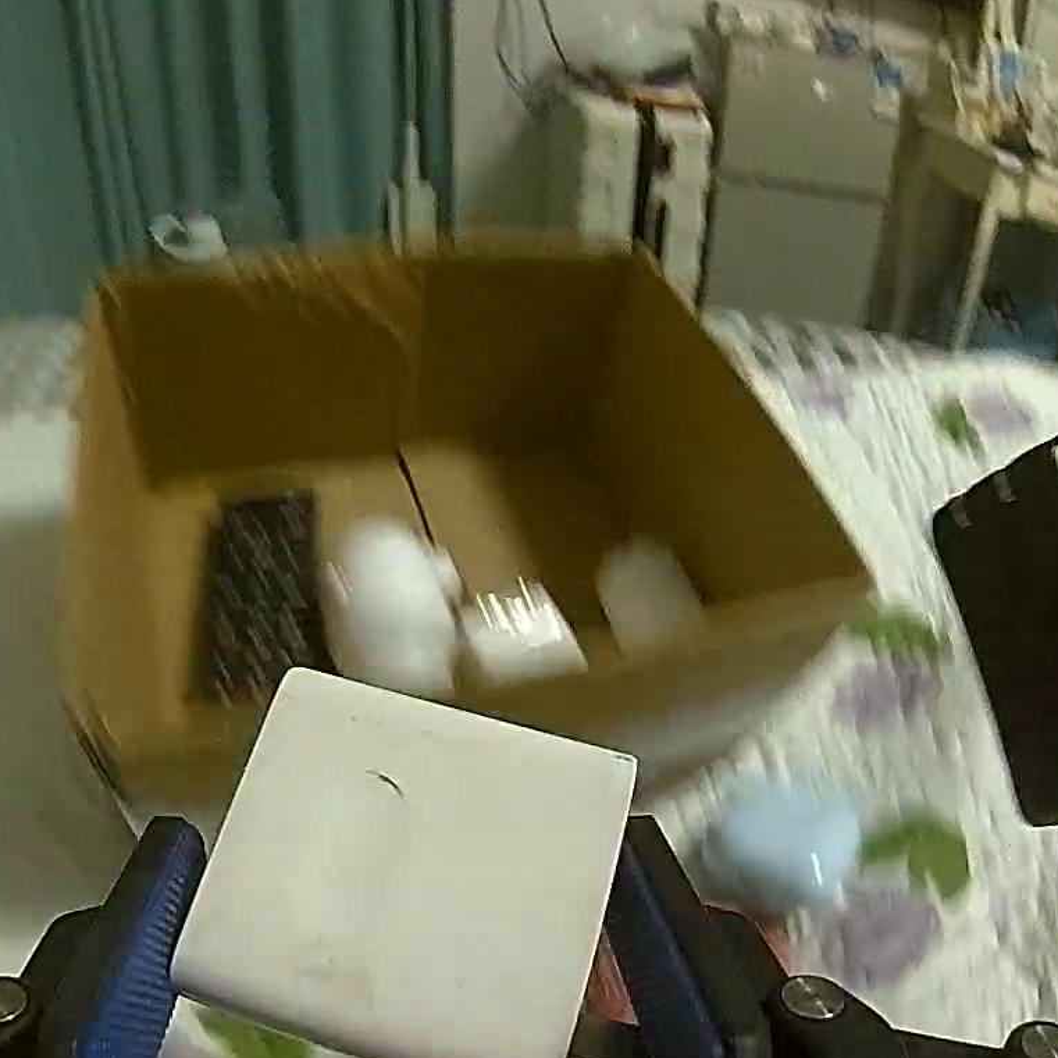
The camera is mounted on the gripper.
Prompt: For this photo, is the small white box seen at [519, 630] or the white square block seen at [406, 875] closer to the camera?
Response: white square block

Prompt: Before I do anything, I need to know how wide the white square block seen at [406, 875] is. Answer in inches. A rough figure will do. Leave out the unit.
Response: 2

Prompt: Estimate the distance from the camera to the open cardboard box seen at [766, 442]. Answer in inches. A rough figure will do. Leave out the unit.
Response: 10

